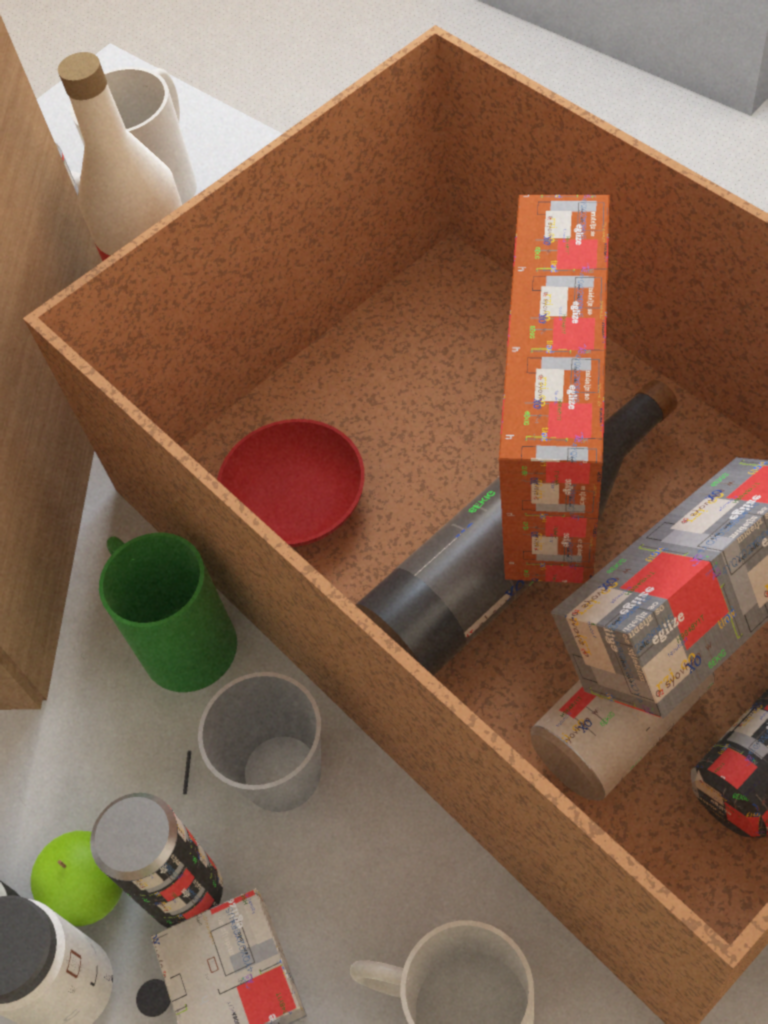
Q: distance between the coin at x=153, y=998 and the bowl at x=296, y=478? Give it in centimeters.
Roughly 40.9 cm.
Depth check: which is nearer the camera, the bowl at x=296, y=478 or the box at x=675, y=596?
The box.
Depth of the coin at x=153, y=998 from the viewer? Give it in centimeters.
Roughly 79.6 cm.
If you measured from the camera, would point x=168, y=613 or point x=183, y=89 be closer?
Point x=168, y=613.
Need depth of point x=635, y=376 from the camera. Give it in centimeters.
Roughly 102.1 cm.
